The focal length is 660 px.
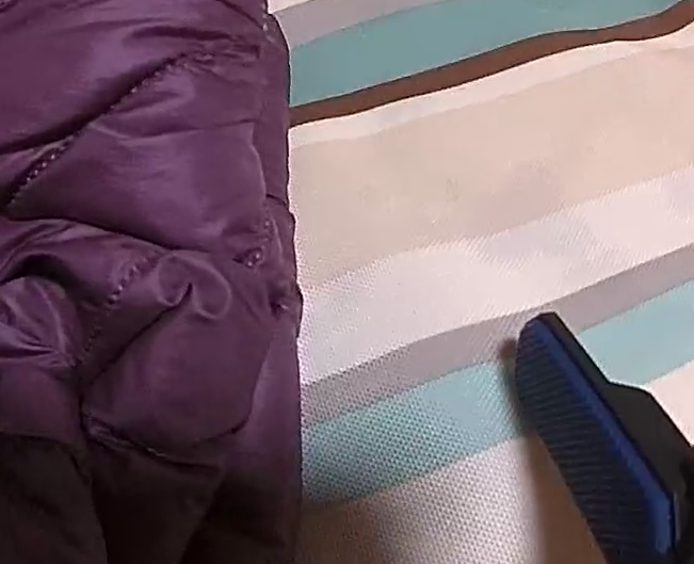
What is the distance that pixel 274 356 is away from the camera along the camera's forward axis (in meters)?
0.117

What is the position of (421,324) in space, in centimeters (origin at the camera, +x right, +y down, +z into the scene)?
(1.5, 0.9, 13.5)

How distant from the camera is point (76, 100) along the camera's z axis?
0.366ft

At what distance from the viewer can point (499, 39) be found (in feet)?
0.581

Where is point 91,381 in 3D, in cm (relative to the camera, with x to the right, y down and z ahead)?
(-4.3, 1.9, 10.7)

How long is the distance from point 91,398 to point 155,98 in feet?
0.185

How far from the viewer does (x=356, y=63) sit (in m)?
0.176

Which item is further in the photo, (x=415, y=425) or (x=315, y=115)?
(x=315, y=115)

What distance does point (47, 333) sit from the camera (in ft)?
0.350

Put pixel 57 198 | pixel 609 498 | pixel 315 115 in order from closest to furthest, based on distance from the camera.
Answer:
1. pixel 609 498
2. pixel 57 198
3. pixel 315 115

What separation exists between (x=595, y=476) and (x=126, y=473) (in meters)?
0.074

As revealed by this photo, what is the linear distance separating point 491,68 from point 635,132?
0.145 ft

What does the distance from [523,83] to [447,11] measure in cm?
3.8

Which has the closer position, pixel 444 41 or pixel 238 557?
pixel 238 557

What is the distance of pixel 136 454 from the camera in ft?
0.337

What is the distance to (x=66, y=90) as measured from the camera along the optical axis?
111 mm

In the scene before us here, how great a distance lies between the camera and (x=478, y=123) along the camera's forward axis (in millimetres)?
162
